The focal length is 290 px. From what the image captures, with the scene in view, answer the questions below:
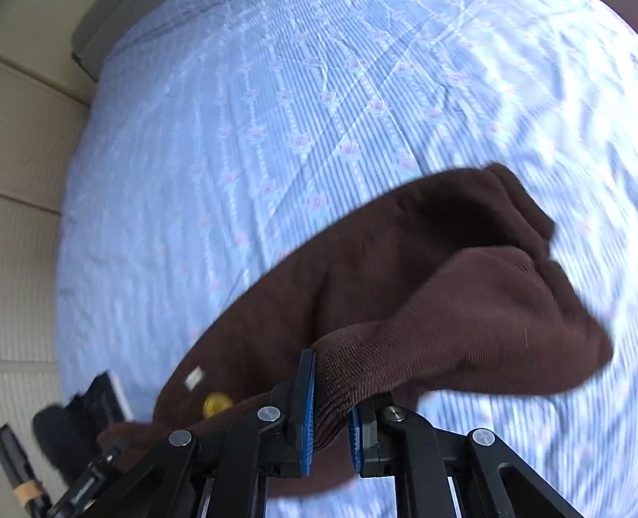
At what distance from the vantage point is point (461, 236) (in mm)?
176

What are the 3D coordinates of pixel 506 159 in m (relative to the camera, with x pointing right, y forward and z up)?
(0.181, 0.231, 0.101)

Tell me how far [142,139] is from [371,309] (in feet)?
1.949

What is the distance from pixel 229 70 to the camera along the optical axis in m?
0.425

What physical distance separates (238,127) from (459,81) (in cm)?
29.5

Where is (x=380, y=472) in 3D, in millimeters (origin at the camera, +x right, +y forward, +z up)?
(15, 58, -53)

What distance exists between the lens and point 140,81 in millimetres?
639

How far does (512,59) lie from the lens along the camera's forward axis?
0.789 ft

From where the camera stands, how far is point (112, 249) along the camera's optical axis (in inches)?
18.52

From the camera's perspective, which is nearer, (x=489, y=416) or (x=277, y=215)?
(x=489, y=416)

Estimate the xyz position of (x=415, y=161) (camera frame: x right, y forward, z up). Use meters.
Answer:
(0.094, 0.269, 0.098)

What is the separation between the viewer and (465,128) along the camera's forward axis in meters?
0.254

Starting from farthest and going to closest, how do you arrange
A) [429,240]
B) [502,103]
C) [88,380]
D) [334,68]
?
[88,380]
[334,68]
[502,103]
[429,240]

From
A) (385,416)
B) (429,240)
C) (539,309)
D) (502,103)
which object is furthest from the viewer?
(502,103)

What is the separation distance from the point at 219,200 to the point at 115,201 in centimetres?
34.0

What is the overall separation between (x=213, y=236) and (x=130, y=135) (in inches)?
18.18

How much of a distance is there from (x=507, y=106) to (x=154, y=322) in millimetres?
533

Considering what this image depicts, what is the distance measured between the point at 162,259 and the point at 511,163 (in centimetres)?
45.2

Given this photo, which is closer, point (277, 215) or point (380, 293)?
point (380, 293)

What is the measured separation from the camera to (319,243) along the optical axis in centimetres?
21.4

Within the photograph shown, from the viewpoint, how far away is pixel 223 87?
0.417m

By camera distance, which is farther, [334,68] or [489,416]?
[334,68]

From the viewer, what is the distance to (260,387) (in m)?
0.212
